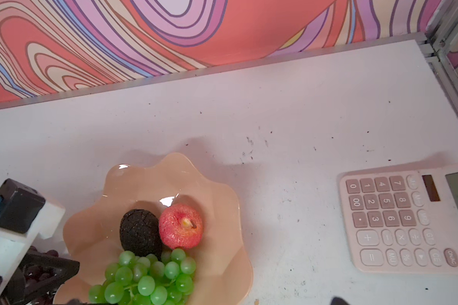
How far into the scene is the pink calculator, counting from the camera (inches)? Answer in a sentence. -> Measured from the camera, the pink calculator is 12.7 inches away.
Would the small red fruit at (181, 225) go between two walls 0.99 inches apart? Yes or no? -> no
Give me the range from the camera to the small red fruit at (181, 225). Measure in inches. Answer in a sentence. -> The small red fruit at (181, 225) sits 13.5 inches from the camera.
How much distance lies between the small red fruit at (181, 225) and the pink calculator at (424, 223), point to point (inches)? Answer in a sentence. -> The estimated distance from the pink calculator at (424, 223) to the small red fruit at (181, 225) is 12.1 inches.
